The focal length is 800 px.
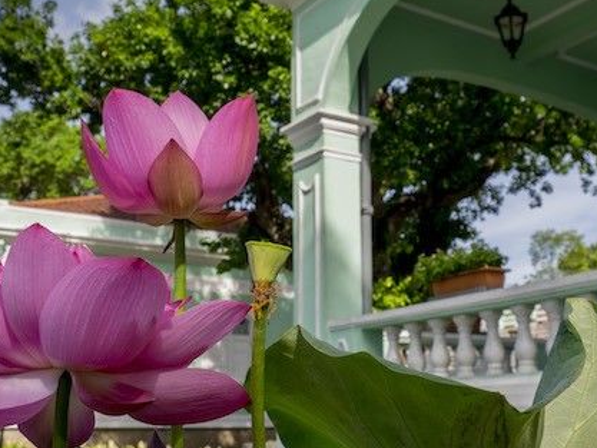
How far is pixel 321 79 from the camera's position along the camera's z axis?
659cm

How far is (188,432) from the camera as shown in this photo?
1312 centimetres

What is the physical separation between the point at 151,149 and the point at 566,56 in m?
8.57

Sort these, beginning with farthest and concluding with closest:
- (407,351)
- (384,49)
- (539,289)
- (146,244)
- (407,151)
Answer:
(146,244) > (407,151) > (384,49) > (407,351) > (539,289)

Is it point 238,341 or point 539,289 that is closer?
point 539,289

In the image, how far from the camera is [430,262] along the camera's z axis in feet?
21.9

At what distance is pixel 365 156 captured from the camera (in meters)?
6.73

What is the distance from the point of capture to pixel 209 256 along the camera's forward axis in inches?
677

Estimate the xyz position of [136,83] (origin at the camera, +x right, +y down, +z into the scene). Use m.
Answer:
(-2.37, -2.06, 11.81)

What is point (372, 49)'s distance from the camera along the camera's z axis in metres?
7.36

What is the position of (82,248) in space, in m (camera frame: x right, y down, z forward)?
(-0.18, 0.02, 0.67)

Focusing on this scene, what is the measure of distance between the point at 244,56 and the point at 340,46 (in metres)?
4.17

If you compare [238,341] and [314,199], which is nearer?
[314,199]

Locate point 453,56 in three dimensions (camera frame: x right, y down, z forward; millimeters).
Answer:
(1544, -1673, 7905)

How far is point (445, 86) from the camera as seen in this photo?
1178 cm

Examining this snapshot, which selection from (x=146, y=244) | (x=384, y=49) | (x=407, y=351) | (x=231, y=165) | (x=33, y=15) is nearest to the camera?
(x=231, y=165)

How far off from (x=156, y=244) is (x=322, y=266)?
10.6 metres

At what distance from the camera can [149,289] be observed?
0.55m

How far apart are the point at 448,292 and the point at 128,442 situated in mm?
8132

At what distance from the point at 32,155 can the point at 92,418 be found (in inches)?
782

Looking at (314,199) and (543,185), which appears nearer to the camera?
(314,199)

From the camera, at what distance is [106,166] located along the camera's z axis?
709 mm

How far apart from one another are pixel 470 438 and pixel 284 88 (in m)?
9.39
